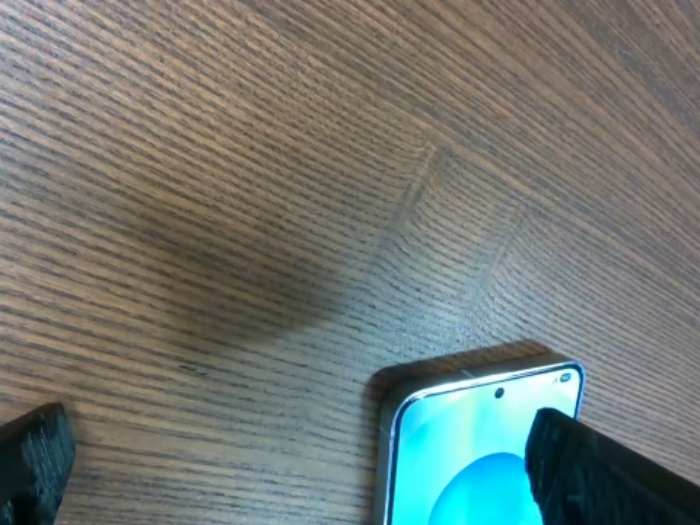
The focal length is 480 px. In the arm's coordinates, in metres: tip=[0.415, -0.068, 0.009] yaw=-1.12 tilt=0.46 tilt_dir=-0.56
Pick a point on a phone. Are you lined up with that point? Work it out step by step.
Phone: at (457, 416)
Going straight down, the gripper lands at: (267, 383)
Offset right in the image ≈ 0.051 m
Offset up in the image ≈ -0.016 m
Image right, in the arm's axes = (cos(yaw), sin(yaw)) = (cos(-1.12), sin(-1.12)) = (0.436, -0.900)
Image up, in the arm's axes = (-sin(yaw), cos(yaw)) = (0.900, 0.436)
Move = offset right × image right + offset up × image up = 0.051 × (0.436, -0.900) + (-0.016) × (0.900, 0.436) = (0.008, -0.053) m
New position = tip + move = (0.415, -0.068) + (0.008, -0.053) = (0.423, -0.121) m
Distance to move = √(0.008² + (-0.053)²) = 0.054 m
Lined up (within 0.02 m)? 0.054 ≥ 0.02, so no
